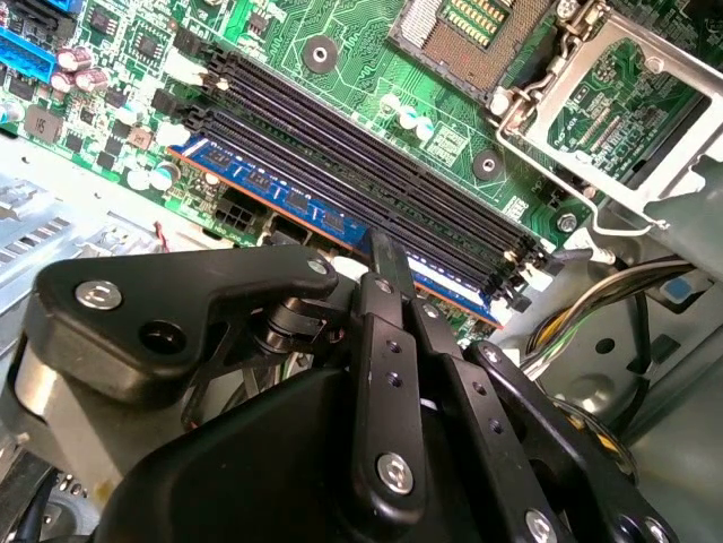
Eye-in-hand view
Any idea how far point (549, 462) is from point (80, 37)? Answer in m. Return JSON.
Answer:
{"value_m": 0.187}
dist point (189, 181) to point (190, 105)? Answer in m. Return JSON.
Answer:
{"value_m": 0.034}
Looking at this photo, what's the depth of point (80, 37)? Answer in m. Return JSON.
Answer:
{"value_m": 0.148}
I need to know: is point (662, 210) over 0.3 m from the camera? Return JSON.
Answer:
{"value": false}
